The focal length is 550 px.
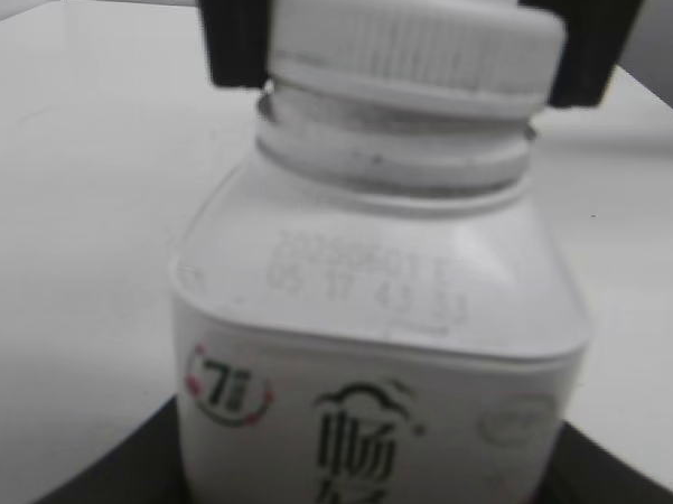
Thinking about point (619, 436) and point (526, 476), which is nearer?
point (526, 476)

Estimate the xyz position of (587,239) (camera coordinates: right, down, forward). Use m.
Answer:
(0.120, -0.006, 0.264)

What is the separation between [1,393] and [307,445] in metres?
0.149

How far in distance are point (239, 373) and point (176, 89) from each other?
384mm

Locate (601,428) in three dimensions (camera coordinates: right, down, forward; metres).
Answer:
(0.082, 0.055, 0.175)

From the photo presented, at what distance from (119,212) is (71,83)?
0.644 feet

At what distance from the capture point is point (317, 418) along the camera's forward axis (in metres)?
0.064

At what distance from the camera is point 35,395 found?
17.5 cm

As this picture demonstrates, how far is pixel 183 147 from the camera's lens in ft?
1.067

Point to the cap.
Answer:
(411, 36)

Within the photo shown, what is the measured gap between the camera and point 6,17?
54.7cm

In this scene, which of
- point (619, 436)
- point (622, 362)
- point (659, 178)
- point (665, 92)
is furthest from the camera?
point (665, 92)

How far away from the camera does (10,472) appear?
0.502 feet

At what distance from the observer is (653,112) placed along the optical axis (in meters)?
0.406

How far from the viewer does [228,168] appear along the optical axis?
305 mm

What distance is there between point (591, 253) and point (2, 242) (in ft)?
0.854

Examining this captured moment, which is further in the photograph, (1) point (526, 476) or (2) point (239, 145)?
(2) point (239, 145)

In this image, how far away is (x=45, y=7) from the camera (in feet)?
1.895
